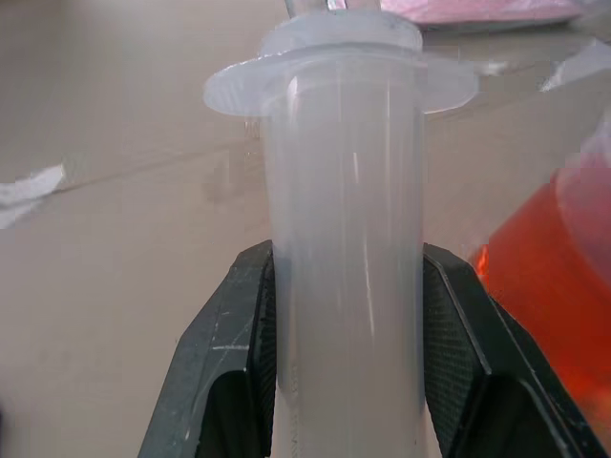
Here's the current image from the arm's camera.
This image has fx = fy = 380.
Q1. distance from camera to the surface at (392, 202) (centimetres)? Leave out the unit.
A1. 7.7

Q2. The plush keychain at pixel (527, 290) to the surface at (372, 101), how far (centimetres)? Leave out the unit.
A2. Not in view.

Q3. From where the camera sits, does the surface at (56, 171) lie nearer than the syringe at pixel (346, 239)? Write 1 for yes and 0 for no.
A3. 0

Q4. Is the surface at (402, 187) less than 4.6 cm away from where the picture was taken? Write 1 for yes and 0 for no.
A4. 0

